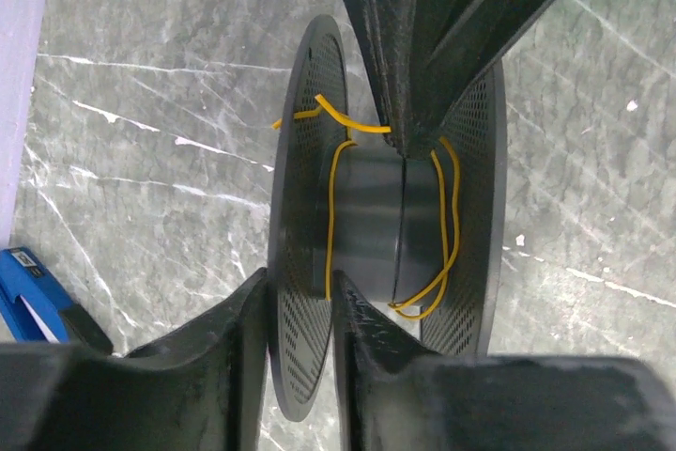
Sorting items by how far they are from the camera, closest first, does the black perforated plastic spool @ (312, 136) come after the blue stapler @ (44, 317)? no
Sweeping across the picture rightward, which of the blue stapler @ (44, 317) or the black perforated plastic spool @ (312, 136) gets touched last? the black perforated plastic spool
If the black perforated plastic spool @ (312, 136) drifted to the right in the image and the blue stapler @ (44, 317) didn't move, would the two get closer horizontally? no
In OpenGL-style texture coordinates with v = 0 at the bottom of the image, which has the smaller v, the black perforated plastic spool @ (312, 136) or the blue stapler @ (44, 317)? the blue stapler
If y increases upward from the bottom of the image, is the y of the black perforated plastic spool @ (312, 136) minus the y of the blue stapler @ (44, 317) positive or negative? positive
